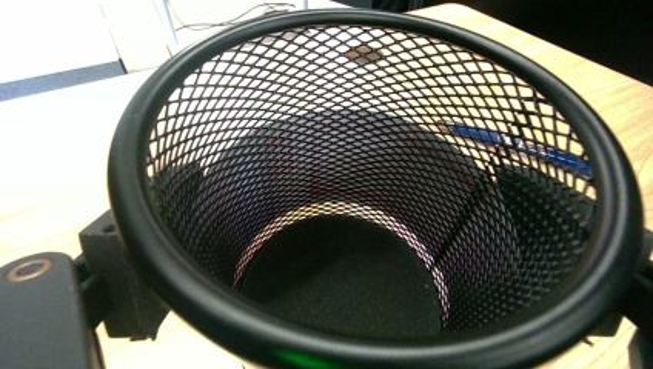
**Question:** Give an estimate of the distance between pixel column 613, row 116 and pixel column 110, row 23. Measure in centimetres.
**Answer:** Estimated: 232.6 centimetres.

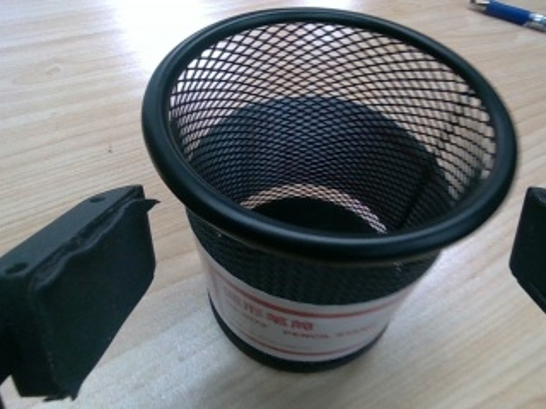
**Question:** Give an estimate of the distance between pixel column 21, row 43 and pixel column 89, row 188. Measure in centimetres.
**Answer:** Estimated: 15.5 centimetres.

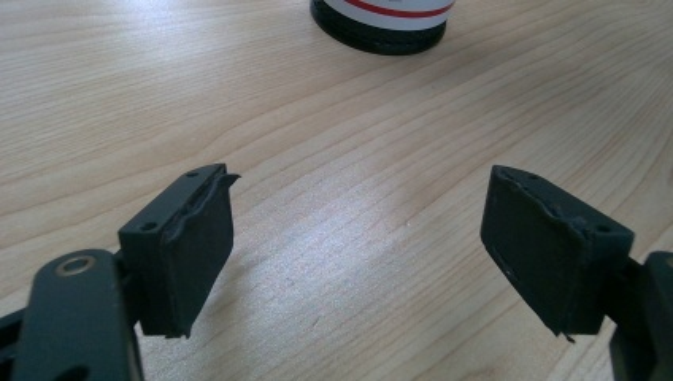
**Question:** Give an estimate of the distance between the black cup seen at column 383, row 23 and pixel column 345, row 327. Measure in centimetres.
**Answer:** Estimated: 14.7 centimetres.

